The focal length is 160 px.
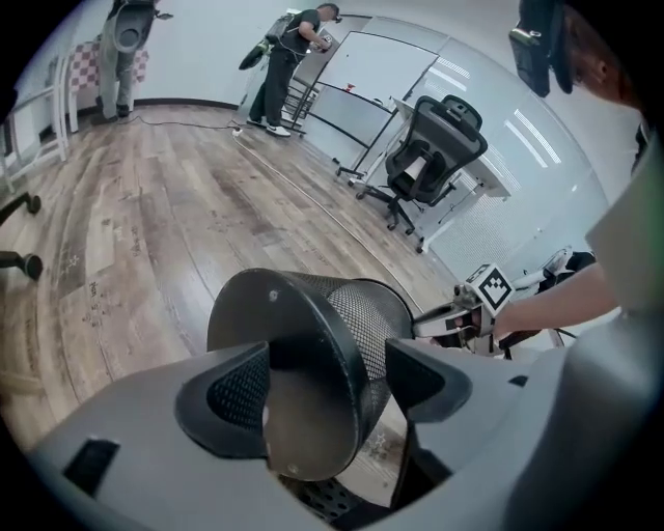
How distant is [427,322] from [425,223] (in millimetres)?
1795

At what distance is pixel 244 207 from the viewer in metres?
0.534

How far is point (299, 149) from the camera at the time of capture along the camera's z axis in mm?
1496

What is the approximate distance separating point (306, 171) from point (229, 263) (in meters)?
1.049

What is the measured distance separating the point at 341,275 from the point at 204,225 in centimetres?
49.2

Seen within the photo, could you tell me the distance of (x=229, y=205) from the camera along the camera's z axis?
0.504m

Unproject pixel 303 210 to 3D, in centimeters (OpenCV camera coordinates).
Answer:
(-11.6, -27.2, 73.0)

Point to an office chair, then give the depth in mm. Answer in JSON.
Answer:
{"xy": [431, 155], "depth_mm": 799}

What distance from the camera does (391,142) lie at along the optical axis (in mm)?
1165

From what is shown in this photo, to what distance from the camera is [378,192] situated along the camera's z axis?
1416mm

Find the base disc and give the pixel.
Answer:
(311,403)

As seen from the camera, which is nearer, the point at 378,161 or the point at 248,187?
the point at 248,187

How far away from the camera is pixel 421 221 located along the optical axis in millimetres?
1646

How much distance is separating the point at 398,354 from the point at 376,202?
1696 millimetres

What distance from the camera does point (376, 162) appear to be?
142.4 cm

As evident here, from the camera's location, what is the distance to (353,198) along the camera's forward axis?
124.1 centimetres

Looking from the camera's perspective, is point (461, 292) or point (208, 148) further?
point (208, 148)

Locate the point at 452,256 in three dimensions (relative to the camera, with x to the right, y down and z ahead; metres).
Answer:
(1.490, -0.110, 1.568)

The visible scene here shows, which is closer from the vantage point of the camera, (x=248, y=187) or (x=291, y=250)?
(x=291, y=250)
